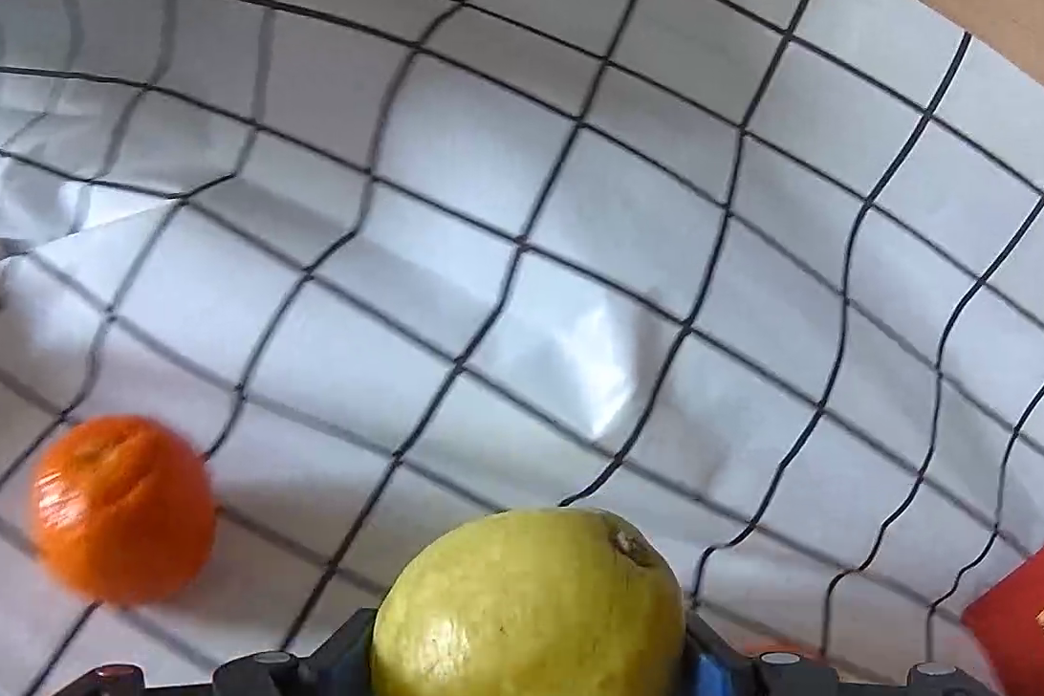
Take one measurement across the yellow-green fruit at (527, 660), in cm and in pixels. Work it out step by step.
Physical size ≈ 5.2 cm
Edge pixels: (369, 660), (680, 660)
Size in the image = 680 − 369 = 311 px
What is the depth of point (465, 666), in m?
0.104
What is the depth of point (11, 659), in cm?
12.4
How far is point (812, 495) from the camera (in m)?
0.206
